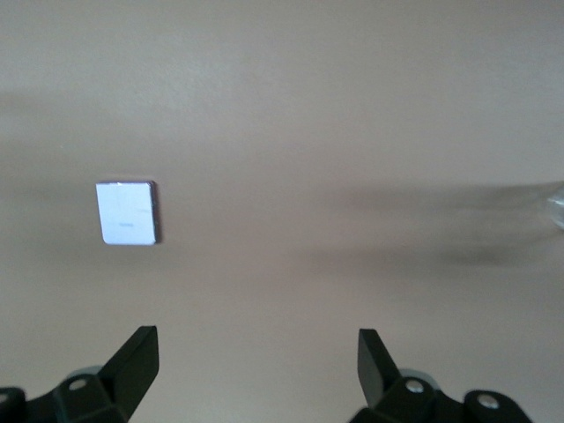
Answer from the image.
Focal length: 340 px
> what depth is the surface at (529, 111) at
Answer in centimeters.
38.7 centimeters
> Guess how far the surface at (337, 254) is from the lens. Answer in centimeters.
45.1 centimeters
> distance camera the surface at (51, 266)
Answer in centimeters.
50.2 centimeters
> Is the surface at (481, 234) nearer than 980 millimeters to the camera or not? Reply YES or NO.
YES
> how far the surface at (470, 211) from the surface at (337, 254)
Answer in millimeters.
173 millimeters
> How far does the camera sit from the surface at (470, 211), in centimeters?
42.0 centimeters
